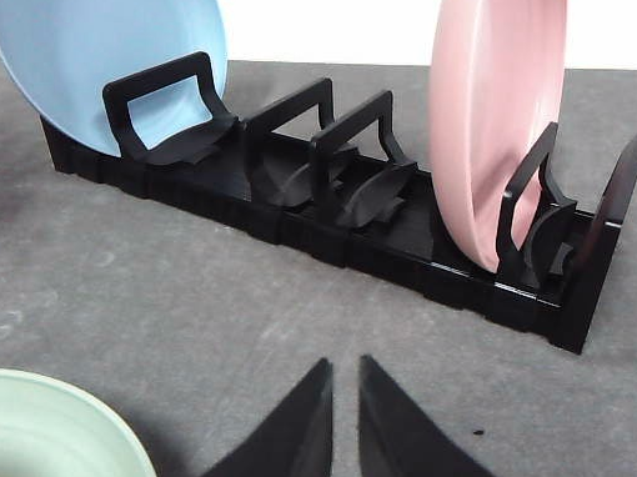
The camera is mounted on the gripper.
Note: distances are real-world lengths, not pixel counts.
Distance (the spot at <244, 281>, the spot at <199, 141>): 16 centimeters.
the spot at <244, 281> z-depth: 34 centimeters.
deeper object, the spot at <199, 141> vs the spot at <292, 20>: The spot at <292, 20>.
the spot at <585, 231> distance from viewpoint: 35 centimeters.
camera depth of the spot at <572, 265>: 30 centimeters.
